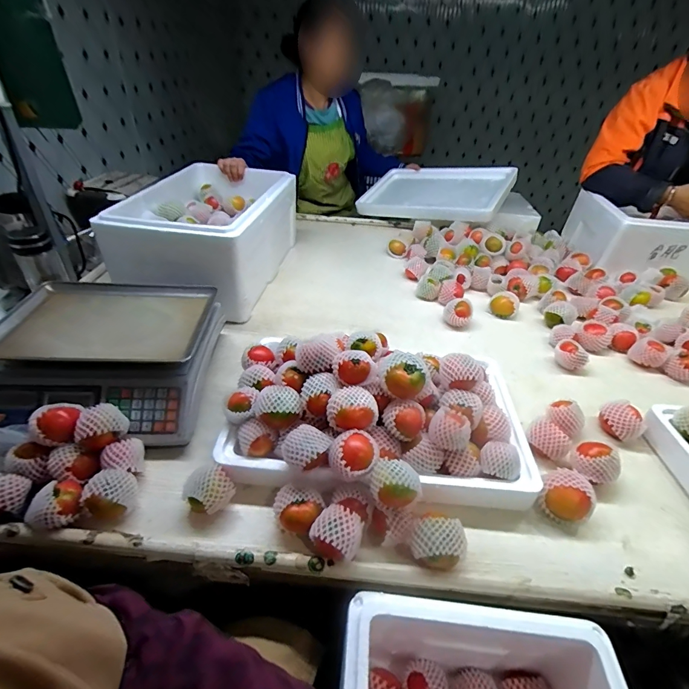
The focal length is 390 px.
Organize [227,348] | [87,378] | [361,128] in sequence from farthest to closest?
[361,128] > [227,348] > [87,378]

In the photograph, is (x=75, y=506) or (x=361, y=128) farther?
(x=361, y=128)

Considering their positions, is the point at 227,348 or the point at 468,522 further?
the point at 227,348

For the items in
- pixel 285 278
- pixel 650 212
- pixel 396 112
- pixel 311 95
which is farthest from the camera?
pixel 396 112

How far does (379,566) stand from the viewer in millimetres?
478

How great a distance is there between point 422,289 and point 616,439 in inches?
21.31

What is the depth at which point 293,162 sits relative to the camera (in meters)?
1.449

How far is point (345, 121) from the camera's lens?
151.4 cm

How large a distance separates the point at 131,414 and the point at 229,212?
68.4 centimetres

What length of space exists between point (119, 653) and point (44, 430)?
41.8 cm

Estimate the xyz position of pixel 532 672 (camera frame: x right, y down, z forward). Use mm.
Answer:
(246, 428, 503)

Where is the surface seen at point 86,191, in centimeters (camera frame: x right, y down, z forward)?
(-82.6, -49.0, 123.1)

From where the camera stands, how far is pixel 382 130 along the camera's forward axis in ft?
6.911

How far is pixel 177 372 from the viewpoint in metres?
0.622

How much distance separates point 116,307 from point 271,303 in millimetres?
348

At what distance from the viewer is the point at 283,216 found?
108.8 centimetres

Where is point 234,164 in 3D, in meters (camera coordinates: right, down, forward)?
(-0.331, -0.542, 1.157)

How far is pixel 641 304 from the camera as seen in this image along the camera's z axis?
1.023 meters

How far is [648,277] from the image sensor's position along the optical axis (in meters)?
1.166

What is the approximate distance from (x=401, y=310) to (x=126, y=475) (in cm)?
71.2

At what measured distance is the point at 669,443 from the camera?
0.644 metres

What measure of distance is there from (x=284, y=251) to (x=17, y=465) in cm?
84.9
